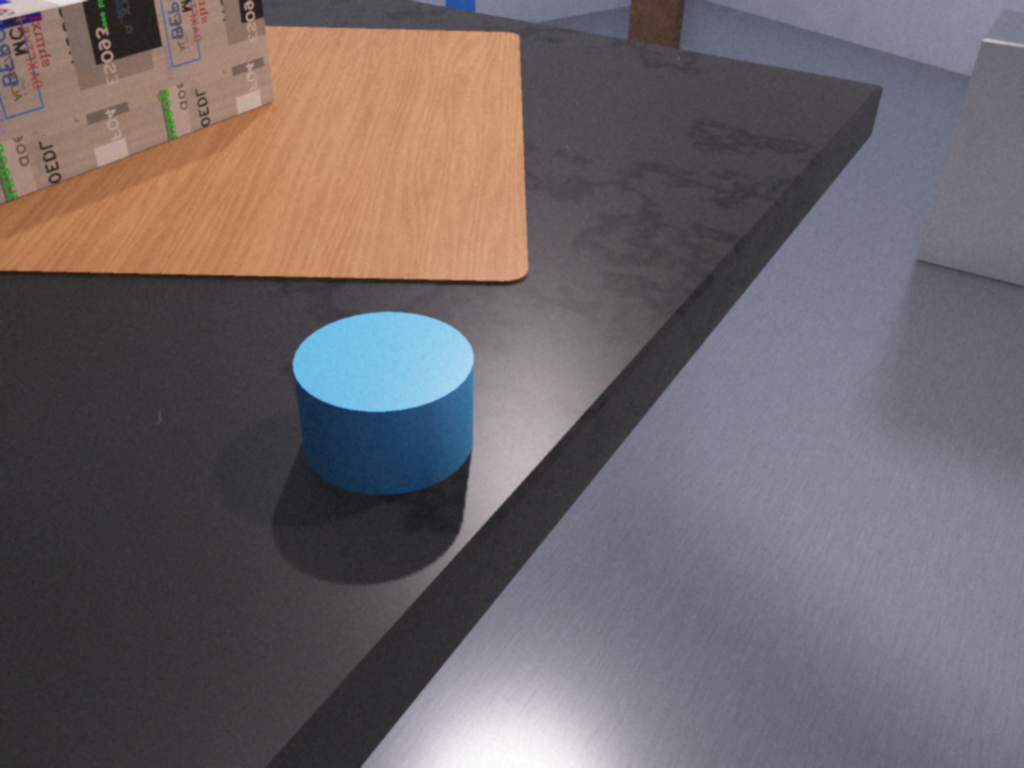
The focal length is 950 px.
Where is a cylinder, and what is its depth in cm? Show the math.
Position in the image: (385, 402)
Edge pixels: (298, 403), (472, 403)
Size in pixels = 472 − 298 = 174 px
Real size ≈ 4.1 cm
Depth = focal length × real size ÷ size in pixels = 950 × 4.1 ÷ 174 = 22.4 cm
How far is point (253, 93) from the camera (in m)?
0.430
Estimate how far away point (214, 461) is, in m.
0.233
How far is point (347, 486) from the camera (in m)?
0.225
